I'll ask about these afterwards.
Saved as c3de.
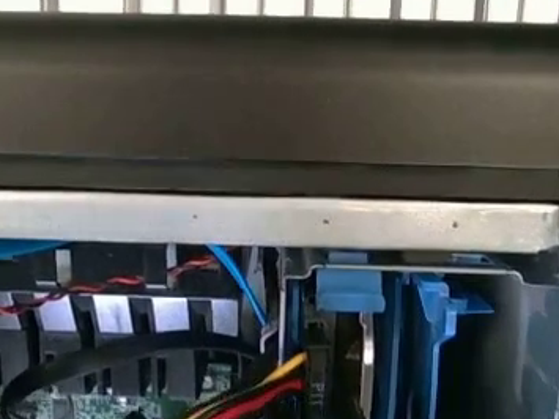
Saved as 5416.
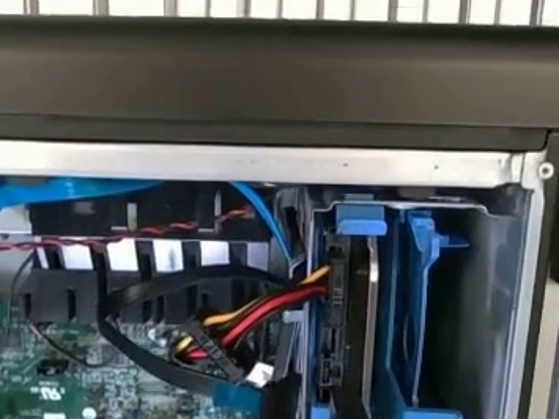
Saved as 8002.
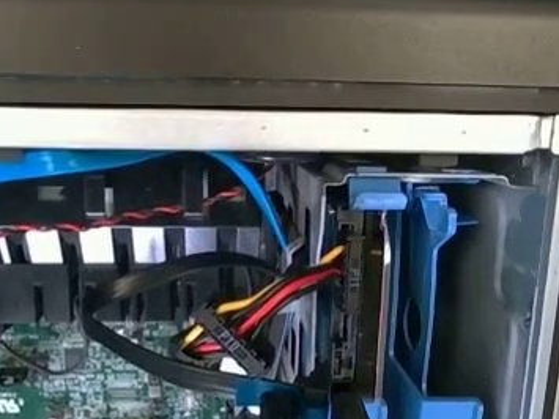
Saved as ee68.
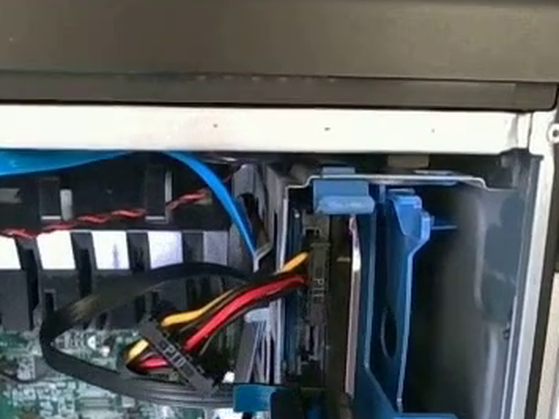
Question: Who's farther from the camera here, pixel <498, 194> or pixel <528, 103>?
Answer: pixel <498, 194>

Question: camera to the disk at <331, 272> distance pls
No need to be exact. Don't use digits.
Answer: nineteen centimetres

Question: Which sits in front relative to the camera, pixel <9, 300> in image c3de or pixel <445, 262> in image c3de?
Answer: pixel <445, 262> in image c3de

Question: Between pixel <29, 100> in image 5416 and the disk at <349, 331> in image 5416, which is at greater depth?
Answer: the disk at <349, 331> in image 5416

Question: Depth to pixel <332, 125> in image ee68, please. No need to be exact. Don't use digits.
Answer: sixteen centimetres

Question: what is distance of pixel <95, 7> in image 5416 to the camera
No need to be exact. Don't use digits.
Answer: thirty-five centimetres

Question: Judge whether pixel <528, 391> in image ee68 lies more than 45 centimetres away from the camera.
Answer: nope

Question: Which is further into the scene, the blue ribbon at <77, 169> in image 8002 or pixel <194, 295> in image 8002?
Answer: pixel <194, 295> in image 8002

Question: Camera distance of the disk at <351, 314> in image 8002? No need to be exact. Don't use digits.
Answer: twenty centimetres

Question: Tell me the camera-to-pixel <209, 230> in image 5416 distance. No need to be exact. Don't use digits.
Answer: twenty-six centimetres

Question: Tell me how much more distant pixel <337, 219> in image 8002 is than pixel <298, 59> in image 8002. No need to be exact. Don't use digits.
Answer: three centimetres

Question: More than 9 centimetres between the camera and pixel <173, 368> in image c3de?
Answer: yep

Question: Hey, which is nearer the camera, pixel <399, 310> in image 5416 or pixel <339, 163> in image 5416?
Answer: pixel <339, 163> in image 5416

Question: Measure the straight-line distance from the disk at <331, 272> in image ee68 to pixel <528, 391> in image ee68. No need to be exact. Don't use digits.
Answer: seven centimetres

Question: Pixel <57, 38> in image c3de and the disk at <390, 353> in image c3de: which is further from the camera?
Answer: the disk at <390, 353> in image c3de

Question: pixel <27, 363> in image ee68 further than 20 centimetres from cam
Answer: yep

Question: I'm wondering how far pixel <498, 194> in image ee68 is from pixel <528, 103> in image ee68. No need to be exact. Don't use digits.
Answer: four centimetres

